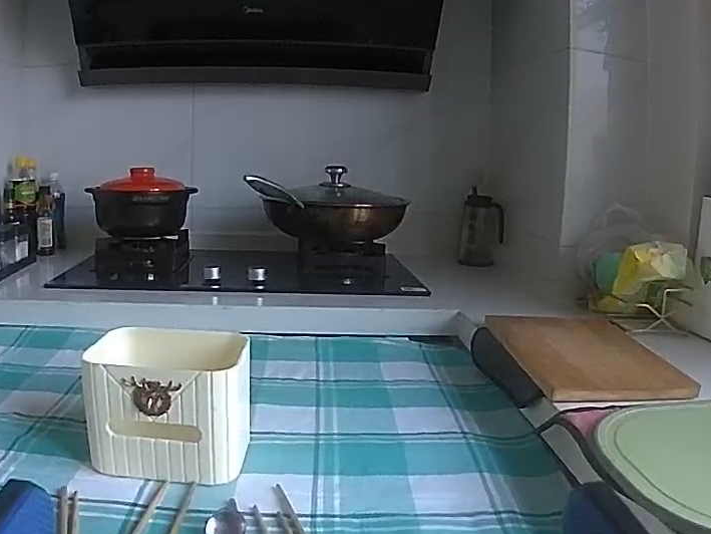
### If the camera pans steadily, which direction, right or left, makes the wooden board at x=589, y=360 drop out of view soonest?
left

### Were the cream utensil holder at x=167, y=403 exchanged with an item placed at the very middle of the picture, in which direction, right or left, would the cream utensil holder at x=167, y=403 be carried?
right

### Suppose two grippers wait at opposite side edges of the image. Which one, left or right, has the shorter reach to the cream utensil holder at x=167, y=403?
left

